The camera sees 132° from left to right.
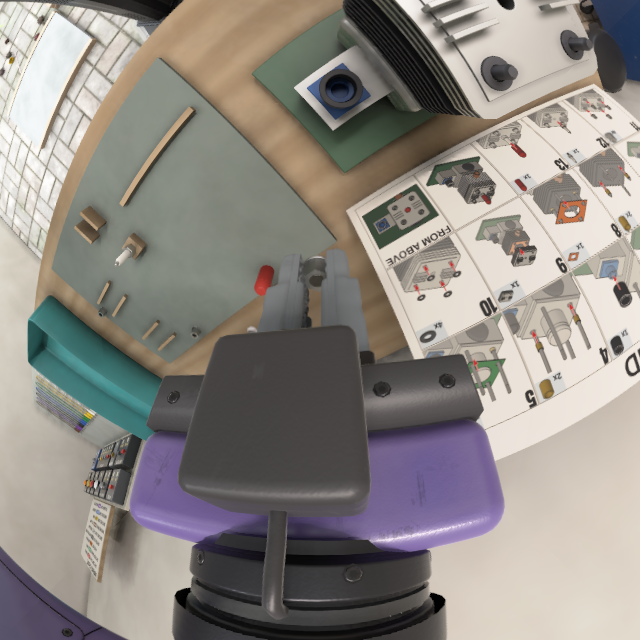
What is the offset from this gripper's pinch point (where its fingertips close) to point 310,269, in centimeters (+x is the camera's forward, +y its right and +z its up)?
(-0.6, -0.4, 0.1)

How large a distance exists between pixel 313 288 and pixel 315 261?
0.015m

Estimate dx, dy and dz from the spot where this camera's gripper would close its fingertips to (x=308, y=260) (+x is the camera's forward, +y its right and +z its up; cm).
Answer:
(-0.1, -0.5, 0.7)

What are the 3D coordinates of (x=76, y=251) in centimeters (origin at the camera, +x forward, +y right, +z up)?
(32.5, -40.2, 11.3)

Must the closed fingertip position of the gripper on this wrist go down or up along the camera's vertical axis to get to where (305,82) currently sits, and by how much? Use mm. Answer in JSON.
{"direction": "up", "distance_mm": 169}

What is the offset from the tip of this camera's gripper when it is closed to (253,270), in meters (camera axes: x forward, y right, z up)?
(0.207, -0.088, 0.040)

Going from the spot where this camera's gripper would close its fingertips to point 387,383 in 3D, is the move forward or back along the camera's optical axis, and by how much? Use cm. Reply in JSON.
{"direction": "back", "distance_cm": 8.7}

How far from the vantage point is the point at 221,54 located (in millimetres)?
181

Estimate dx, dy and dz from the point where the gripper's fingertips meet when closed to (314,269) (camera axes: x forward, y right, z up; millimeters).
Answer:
(-9, -1, 0)

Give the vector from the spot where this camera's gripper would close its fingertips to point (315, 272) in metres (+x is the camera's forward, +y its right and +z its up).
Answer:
(-0.008, -0.001, -0.002)

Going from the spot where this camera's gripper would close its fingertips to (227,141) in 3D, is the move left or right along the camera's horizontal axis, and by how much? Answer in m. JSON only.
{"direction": "left", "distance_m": 0.098}

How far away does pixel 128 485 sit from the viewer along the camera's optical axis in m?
0.605

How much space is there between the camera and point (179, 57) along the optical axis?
175 millimetres

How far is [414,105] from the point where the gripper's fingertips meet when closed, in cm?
17.0

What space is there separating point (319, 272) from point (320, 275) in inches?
0.59

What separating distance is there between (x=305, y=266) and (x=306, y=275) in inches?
0.40

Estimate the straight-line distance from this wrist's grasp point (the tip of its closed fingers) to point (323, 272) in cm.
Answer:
0.9

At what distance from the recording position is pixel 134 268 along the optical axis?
0.354 metres

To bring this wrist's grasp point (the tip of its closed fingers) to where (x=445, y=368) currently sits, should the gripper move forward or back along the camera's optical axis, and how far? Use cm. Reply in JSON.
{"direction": "back", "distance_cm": 8.6}

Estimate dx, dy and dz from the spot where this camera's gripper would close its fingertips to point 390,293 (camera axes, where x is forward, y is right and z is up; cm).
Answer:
(10.7, 7.0, -0.1)
